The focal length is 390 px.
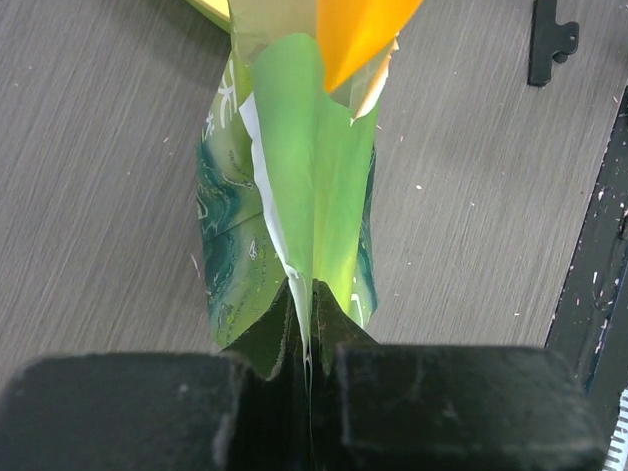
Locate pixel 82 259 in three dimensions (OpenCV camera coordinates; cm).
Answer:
(-22.1, 2.3, 37.2)

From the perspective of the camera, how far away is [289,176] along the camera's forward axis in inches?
4.74

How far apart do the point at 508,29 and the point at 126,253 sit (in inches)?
18.56

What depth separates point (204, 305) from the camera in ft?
1.253

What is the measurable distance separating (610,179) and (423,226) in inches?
9.00

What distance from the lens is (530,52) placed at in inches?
17.06

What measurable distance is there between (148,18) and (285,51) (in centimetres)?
35.1

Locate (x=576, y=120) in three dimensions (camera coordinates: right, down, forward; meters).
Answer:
(0.296, -0.130, 0.438)

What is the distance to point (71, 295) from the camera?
369 mm

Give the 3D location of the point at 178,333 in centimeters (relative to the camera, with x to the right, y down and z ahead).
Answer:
(-13.1, 9.5, 37.8)

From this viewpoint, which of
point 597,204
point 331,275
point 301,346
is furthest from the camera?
point 597,204

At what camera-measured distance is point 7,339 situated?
360mm

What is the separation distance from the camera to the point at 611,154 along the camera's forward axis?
0.440 meters

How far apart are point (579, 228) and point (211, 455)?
504 millimetres

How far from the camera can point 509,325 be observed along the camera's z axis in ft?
1.365

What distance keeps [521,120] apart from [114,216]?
1.438ft

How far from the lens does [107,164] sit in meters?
0.379

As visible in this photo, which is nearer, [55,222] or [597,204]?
[55,222]

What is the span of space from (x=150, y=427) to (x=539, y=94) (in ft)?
1.682

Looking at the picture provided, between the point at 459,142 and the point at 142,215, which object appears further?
the point at 459,142

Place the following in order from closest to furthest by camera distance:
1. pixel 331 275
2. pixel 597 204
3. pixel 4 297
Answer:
pixel 331 275 → pixel 4 297 → pixel 597 204

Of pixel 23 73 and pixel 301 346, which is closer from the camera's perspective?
pixel 301 346

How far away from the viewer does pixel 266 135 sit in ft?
0.401
